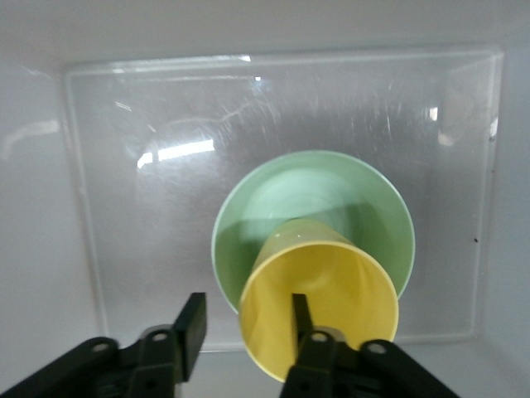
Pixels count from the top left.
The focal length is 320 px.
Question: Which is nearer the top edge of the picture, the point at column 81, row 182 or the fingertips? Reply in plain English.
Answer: The point at column 81, row 182 is closer to the top edge than the fingertips.

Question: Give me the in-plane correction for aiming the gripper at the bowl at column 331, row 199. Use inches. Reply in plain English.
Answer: The end effector points straight at the bowl at column 331, row 199 after shifting 2.2 inches right and 2.3 inches up.

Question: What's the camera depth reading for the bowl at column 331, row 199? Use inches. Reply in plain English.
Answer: The depth at the bowl at column 331, row 199 is 9.1 inches.

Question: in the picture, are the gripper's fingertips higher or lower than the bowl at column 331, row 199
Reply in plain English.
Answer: In the picture, the gripper's fingertips appear lower than the bowl at column 331, row 199.

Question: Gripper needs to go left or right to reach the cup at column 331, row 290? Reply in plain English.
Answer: From the hand's current position, the cup at column 331, row 290 is to the right.

